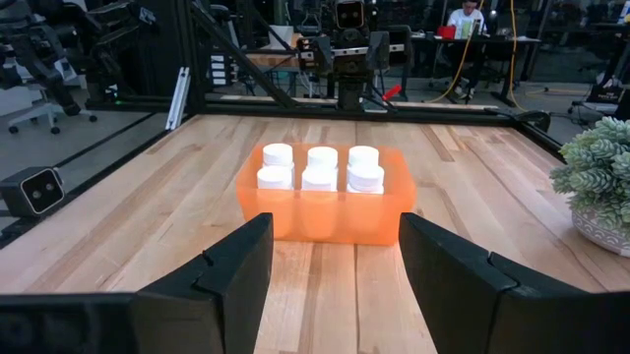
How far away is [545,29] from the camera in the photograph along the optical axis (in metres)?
3.822

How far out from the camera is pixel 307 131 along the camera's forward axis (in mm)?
662

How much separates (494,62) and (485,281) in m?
4.386

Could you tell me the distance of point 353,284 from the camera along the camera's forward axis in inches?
11.46

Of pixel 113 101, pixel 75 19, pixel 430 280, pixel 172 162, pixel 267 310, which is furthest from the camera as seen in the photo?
pixel 113 101

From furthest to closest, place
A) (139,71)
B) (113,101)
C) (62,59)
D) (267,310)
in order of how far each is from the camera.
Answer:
1. (139,71)
2. (113,101)
3. (62,59)
4. (267,310)

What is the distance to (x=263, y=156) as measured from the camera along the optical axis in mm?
381

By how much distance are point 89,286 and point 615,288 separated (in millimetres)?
478

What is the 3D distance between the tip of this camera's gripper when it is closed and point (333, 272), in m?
0.209

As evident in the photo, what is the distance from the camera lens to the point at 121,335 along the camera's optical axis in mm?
36

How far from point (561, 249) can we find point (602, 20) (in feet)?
16.055

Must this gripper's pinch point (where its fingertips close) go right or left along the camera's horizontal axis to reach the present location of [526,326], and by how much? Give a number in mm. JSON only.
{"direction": "right", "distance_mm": 25}

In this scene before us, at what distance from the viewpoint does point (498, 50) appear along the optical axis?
139.26 inches

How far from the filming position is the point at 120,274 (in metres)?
0.296

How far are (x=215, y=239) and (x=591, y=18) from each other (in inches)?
200.25

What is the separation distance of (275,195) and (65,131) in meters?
3.518

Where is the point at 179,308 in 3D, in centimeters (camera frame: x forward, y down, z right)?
(4.6, 1.9, -1.9)

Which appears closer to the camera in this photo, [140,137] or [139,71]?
[140,137]

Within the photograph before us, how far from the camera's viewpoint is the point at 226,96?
0.846 metres

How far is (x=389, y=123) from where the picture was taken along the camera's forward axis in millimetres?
716

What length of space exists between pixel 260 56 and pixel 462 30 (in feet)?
9.107

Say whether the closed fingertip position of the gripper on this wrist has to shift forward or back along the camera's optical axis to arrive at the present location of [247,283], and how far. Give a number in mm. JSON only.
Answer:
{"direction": "back", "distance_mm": 32}

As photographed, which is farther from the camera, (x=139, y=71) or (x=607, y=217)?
(x=139, y=71)

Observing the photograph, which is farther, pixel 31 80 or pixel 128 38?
pixel 128 38

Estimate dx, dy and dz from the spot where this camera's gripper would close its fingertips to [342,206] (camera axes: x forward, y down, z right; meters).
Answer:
(0.202, 0.010, 0.018)

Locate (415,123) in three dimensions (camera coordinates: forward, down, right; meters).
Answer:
(0.718, -0.119, 0.231)

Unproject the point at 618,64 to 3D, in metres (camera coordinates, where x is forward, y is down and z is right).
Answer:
(3.323, -1.174, 3.205)
